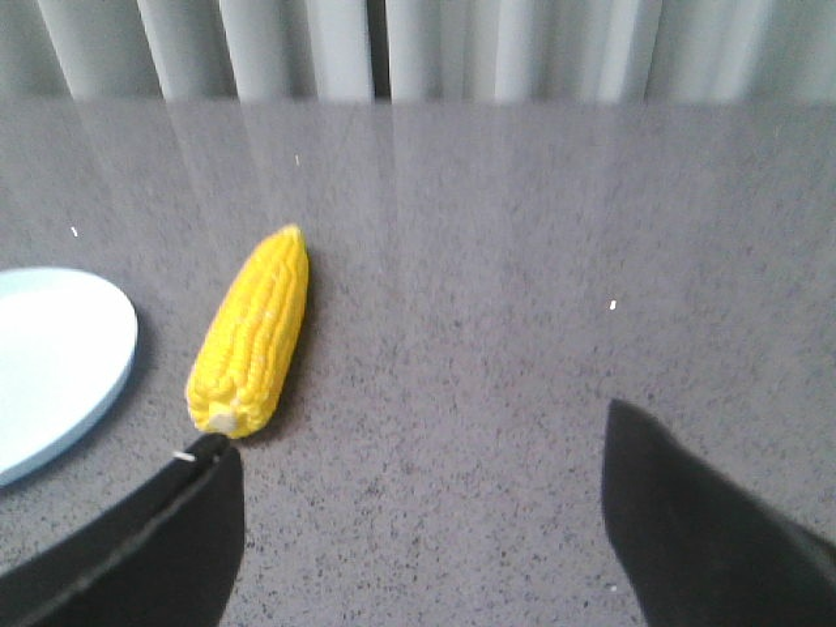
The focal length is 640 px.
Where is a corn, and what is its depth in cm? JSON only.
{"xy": [237, 379], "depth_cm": 33.3}
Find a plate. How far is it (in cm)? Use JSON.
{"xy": [68, 323], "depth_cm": 43.1}
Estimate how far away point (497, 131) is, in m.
0.64
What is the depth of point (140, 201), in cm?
55.3
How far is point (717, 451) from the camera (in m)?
0.34
